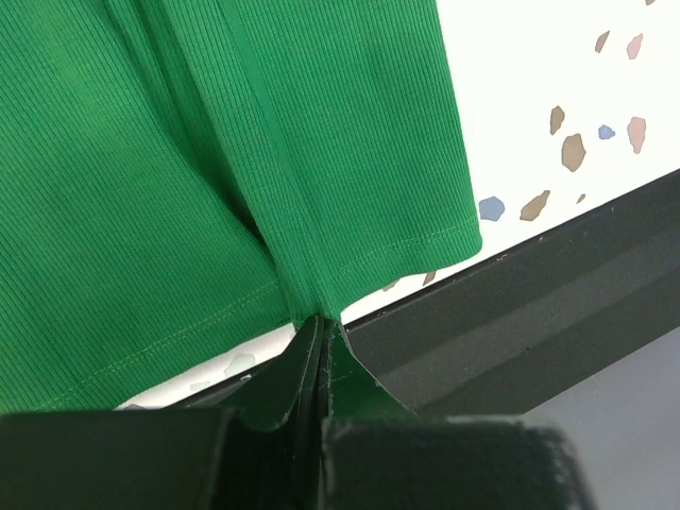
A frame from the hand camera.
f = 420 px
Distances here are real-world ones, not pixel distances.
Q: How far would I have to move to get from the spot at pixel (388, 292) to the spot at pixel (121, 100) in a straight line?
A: around 12.6 cm
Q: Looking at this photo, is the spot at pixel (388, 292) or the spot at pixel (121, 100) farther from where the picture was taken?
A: the spot at pixel (388, 292)
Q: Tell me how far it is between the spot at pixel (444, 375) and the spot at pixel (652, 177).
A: around 15.6 cm
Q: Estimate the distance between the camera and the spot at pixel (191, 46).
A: around 12.3 cm
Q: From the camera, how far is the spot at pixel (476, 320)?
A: around 21.1 cm
